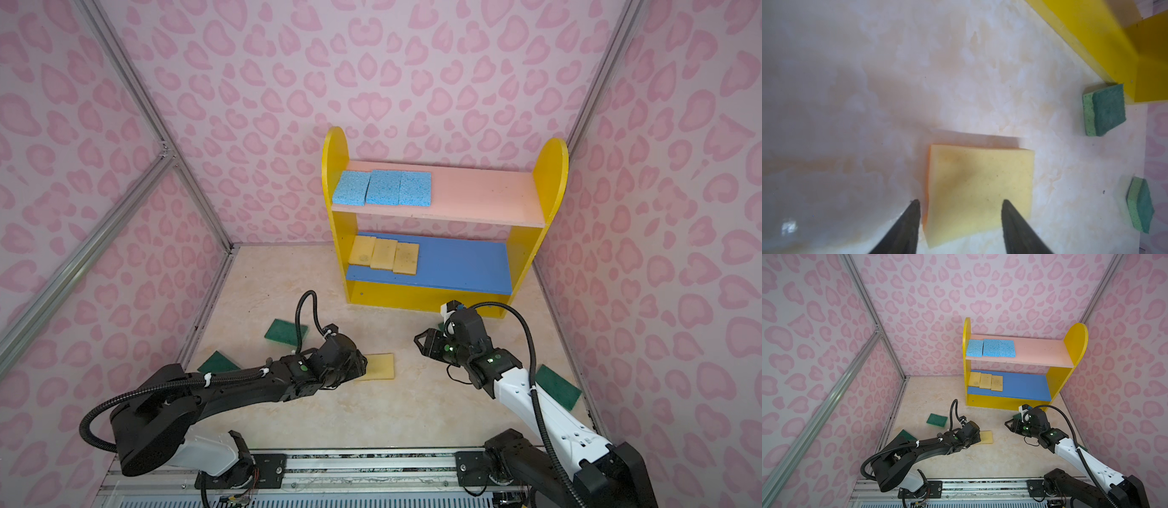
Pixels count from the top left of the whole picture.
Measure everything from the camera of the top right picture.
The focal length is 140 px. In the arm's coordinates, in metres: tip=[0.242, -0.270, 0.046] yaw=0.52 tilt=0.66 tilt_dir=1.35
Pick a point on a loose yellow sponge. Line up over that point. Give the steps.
Loose yellow sponge: pixel (979, 194)
Where the gripper would land: (947, 196)
Gap right in the image ≈ 0.029 m
Gap up in the image ≈ -0.003 m
Image right, in the arm's axes = (cos(yaw), sin(yaw)) = (cos(0.52), sin(0.52)) = (0.868, 0.497)
Image up, in the arm's axes = (-sin(yaw), cos(yaw)) = (-0.497, 0.868)
Move = gap right · image right + gap up · image up = 0.029 · (0.868, 0.497) + (-0.003) · (-0.497, 0.868) = (0.027, 0.012) m
Goal = tip + move = (0.242, -0.270) + (0.027, 0.012) = (0.269, -0.258) m
Distance to move = √(0.027² + 0.012²) = 0.030 m
Lined up before moving (within 0.02 m)? 0.030 ≥ 0.02, so no
